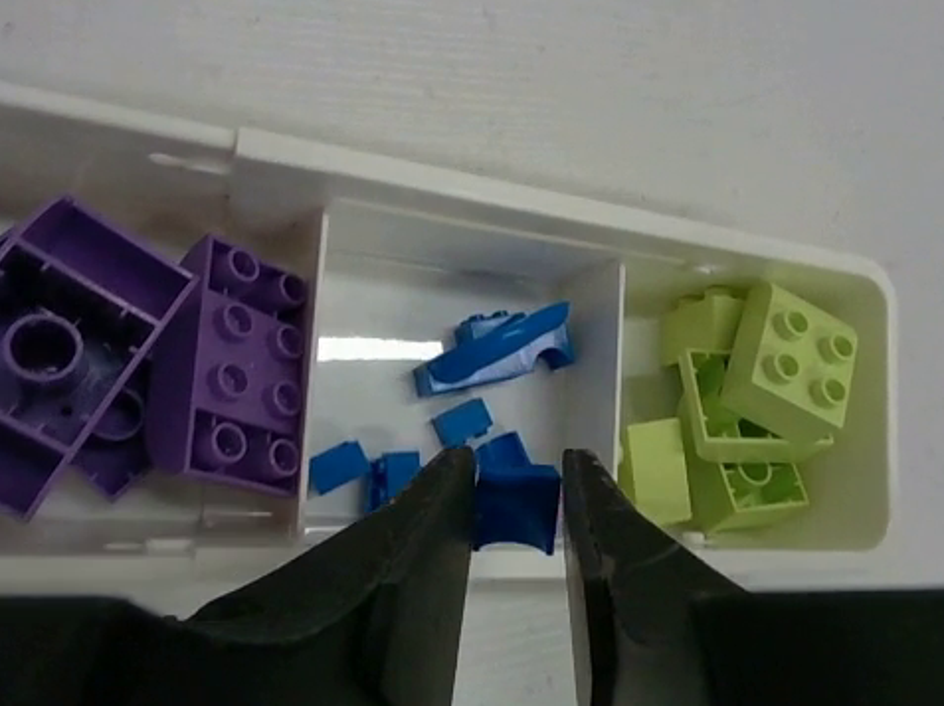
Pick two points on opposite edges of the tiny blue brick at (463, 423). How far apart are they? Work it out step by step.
Real size ≈ 1.7 cm
Endpoints: (438, 436), (488, 411)
Apparent size = √((488 − 438)² + (436 − 411)²) = 56 px
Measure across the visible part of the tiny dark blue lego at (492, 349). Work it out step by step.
Real size ≈ 2.0 cm
Endpoints: (486, 316), (499, 380)
Apparent size = √((499 − 486)² + (380 − 316)²) = 65 px
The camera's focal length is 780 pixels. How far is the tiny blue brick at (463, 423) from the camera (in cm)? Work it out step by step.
Distance from the camera = focal length × real size ÷ apparent size = 780 × 1.7 ÷ 56 = 23.7 cm
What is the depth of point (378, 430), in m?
0.235
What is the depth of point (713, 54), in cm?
30.9
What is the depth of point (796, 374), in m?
0.221
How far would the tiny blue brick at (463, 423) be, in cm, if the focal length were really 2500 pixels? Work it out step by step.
Distance from the camera = focal length × real size ÷ apparent size = 2500 × 1.7 ÷ 56 = 75.9 cm
